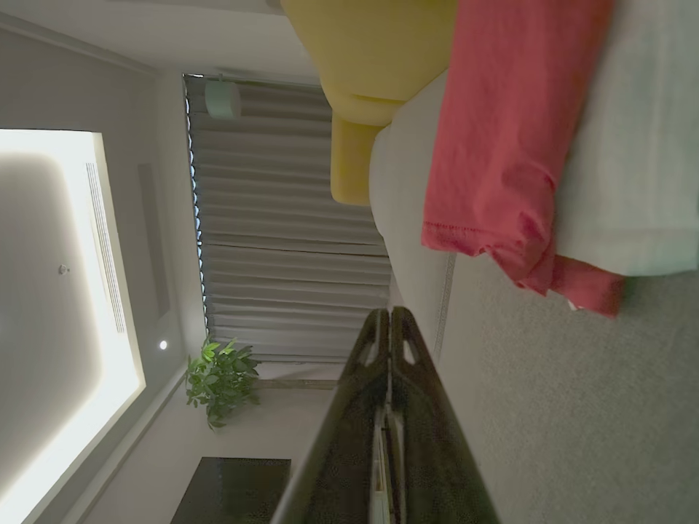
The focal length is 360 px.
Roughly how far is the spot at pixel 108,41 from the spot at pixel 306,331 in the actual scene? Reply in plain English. The distance from the spot at pixel 108,41 to the spot at pixel 306,331 is 2.95 meters.
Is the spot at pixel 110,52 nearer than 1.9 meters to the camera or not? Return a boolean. False
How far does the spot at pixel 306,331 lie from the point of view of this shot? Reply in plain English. In camera coordinates, the spot at pixel 306,331 has a depth of 4.15 meters.
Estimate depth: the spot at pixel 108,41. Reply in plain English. The spot at pixel 108,41 sits 2.41 meters from the camera.
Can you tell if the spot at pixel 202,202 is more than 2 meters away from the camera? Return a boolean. True
